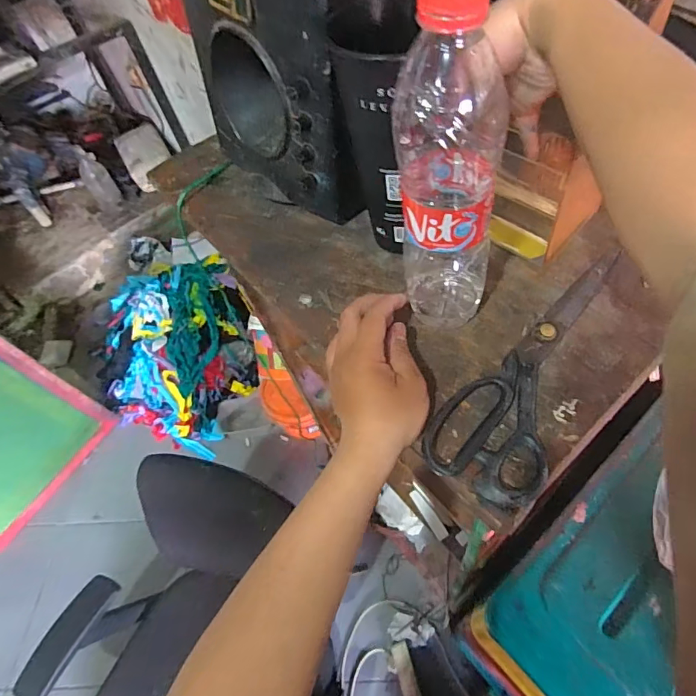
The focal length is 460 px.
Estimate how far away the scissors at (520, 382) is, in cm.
34.9
